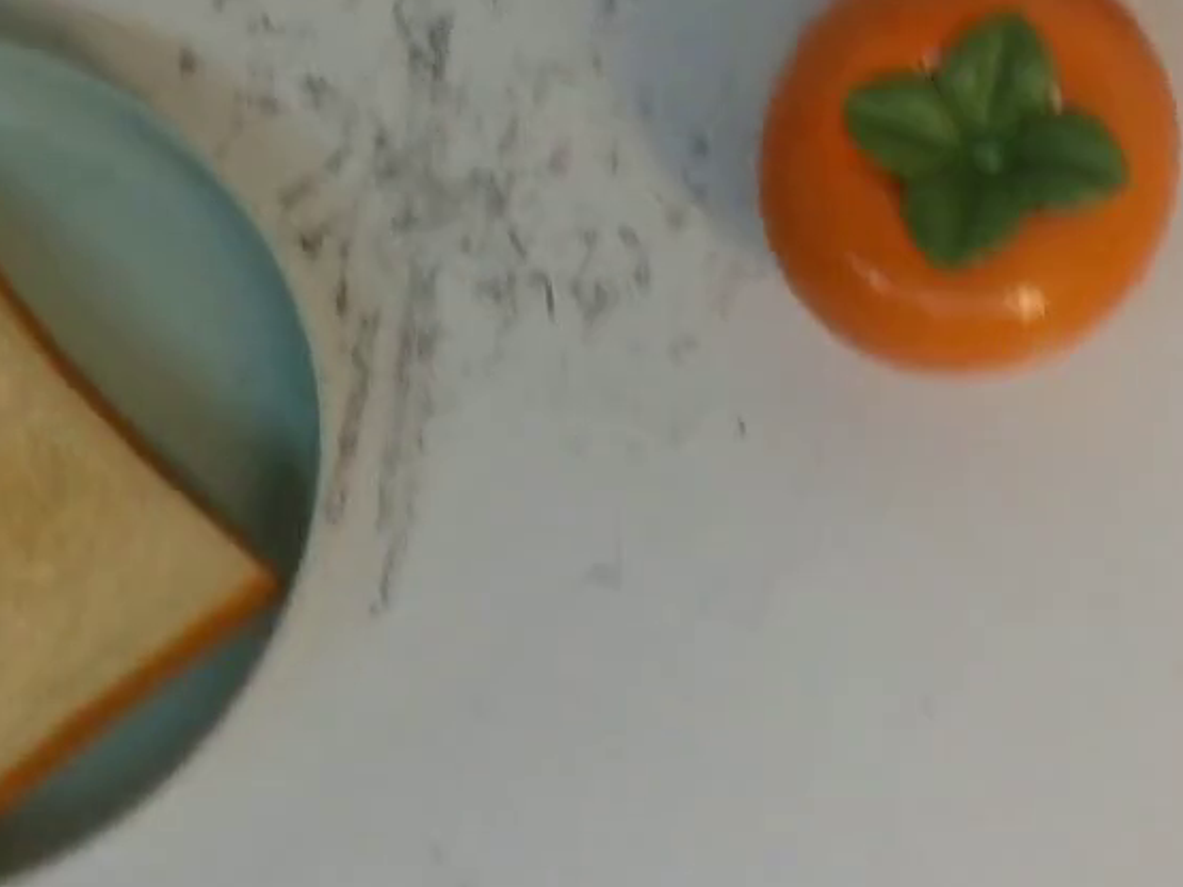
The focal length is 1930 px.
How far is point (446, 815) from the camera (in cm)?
40.7
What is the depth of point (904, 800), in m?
0.405
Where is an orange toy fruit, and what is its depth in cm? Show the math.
Location: (975, 114)
Edges: (762, 158), (1177, 158)
Apparent size = 1177 - 762 = 415 px
Real size ~ 8.0 cm
Distance = focal length * real size / apparent size = 1930 * 8.0 / 415 = 37.2 cm
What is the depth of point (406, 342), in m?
0.423
